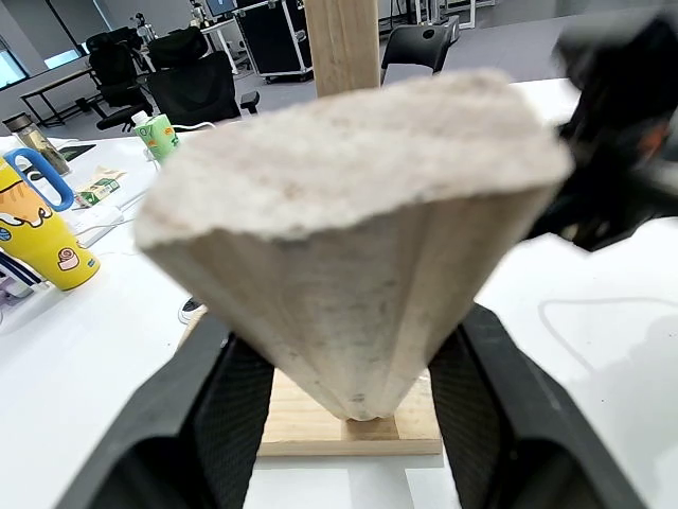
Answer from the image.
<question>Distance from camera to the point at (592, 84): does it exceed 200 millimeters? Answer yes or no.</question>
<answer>no</answer>
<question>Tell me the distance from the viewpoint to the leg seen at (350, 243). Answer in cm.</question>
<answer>Estimated at 4.0 centimeters.</answer>
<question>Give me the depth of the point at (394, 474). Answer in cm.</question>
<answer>Roughly 19.3 centimeters from the viewpoint.</answer>
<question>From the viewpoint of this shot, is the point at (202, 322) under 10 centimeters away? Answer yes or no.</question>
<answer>yes</answer>
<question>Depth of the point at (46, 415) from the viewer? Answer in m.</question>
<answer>Depth: 0.273 meters.</answer>
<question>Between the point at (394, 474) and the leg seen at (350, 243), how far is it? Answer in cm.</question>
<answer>19.8 centimeters</answer>
